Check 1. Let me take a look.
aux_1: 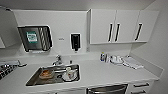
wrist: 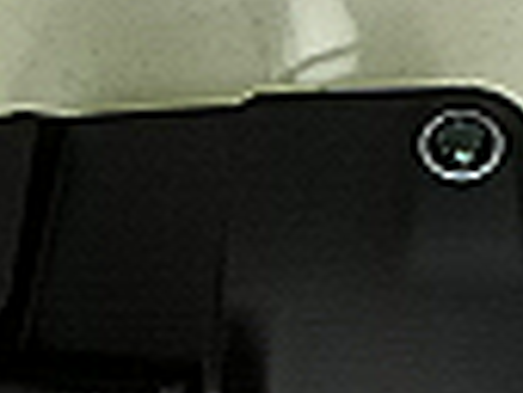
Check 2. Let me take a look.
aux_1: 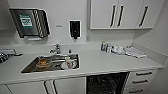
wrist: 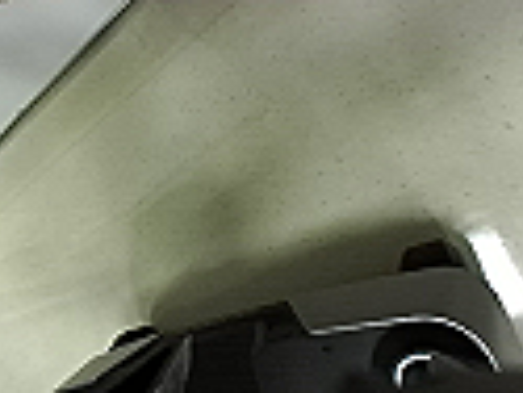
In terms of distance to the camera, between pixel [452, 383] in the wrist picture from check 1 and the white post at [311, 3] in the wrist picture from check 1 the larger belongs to the white post at [311, 3] in the wrist picture from check 1.
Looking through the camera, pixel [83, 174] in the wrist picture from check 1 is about 523 mm away.
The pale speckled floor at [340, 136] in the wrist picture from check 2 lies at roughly 641 mm from the camera.
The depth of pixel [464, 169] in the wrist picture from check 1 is 426 mm.
